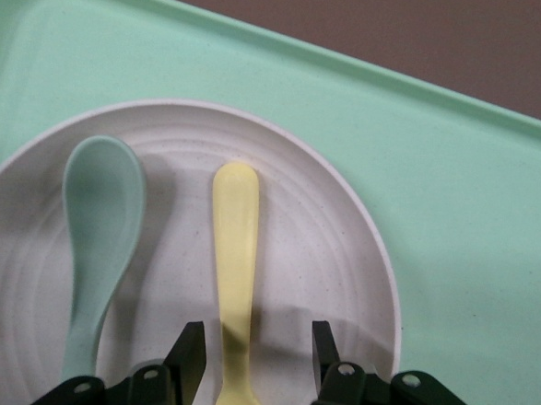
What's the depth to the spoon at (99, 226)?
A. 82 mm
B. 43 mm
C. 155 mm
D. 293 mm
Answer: C
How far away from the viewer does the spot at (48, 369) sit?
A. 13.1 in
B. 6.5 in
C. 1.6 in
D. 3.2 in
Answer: B
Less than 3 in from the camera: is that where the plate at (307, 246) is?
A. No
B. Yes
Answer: A
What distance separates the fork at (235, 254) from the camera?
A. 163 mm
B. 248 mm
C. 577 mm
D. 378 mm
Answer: A
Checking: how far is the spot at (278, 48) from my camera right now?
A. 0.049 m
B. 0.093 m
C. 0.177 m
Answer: C
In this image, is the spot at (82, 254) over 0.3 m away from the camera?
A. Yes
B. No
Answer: B
